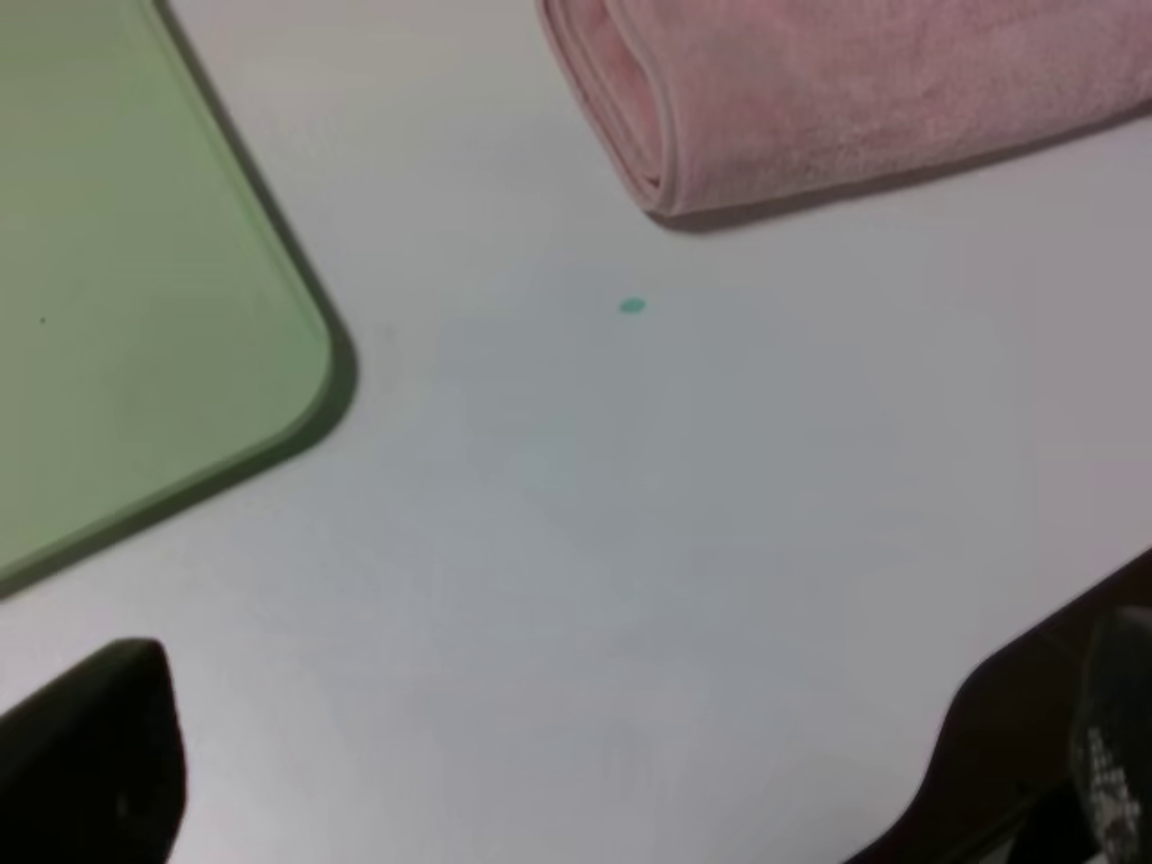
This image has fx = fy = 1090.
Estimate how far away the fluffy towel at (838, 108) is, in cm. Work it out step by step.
Actual size ≈ 20.6 cm
Opposite edges: (584, 108), (1133, 108)
Apparent size = 1133 − 584 = 549 px
Depth = focal length × actual size ÷ apparent size = 1090 × 20.6 ÷ 549 = 40.9 cm
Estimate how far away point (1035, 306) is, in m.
0.385
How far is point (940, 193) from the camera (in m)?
0.404
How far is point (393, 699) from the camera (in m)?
0.335
